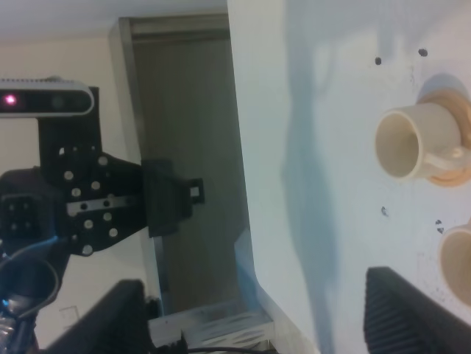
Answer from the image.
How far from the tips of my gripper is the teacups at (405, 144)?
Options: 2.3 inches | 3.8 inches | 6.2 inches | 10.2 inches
10.2 inches
